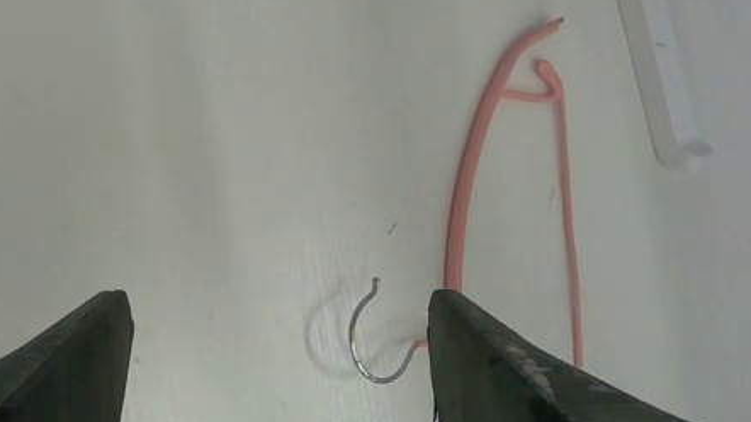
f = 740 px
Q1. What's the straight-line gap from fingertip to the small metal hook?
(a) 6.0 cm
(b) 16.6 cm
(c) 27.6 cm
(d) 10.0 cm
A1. c

